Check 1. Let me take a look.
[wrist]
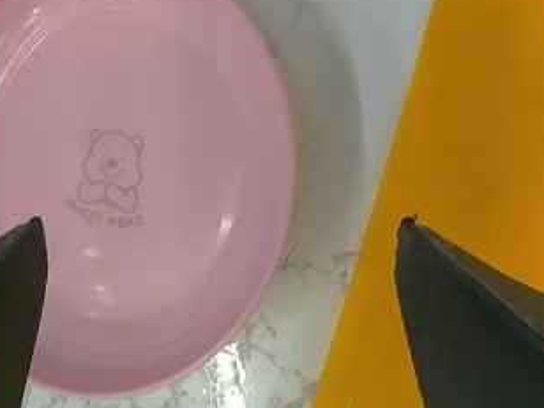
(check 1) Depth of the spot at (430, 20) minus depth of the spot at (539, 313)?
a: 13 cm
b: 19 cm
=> b: 19 cm
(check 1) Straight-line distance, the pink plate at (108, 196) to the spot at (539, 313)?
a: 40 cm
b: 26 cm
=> b: 26 cm
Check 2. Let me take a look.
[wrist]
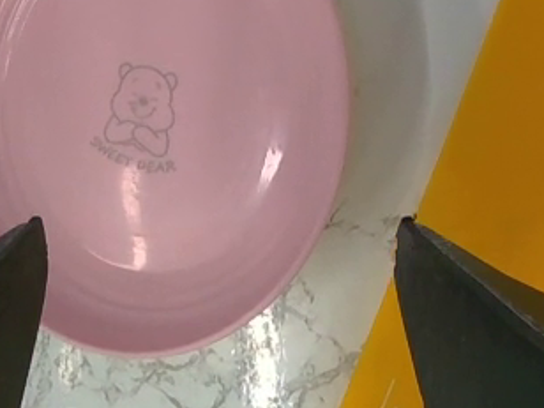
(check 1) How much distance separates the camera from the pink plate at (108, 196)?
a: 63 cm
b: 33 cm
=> b: 33 cm
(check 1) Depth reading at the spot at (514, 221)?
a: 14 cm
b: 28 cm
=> b: 28 cm
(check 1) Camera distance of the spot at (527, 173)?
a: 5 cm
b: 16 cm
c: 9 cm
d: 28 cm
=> d: 28 cm
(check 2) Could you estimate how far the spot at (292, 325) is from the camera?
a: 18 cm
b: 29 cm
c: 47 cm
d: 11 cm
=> b: 29 cm
